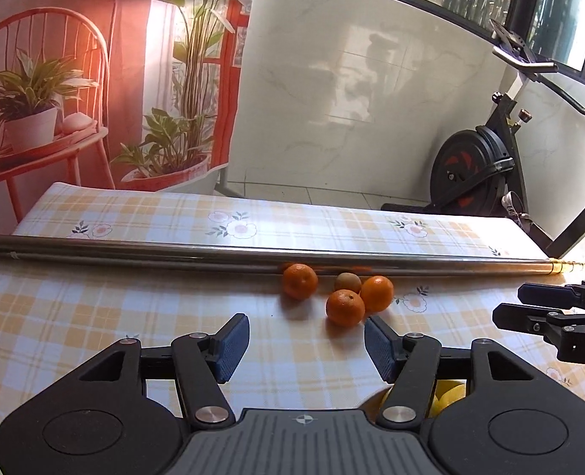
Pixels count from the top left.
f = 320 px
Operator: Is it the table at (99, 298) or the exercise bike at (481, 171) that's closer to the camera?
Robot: The table.
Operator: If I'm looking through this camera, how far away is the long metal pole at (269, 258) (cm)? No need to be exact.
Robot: 32 cm.
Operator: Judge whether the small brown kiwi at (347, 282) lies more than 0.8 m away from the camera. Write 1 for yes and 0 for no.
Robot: 0
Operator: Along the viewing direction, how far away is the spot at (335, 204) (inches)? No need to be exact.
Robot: 58 in.
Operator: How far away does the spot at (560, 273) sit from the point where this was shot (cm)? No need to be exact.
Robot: 45 cm.
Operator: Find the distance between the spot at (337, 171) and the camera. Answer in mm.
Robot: 1507 mm.
